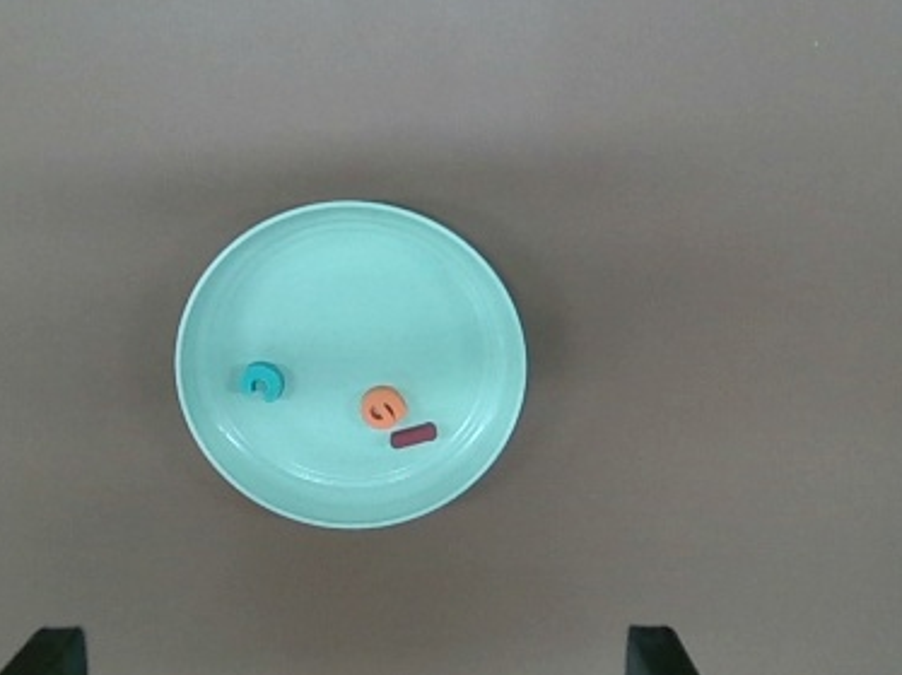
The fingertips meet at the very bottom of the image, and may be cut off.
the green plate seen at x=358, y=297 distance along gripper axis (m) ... 0.376
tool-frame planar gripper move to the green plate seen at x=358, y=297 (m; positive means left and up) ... 0.024, 0.029
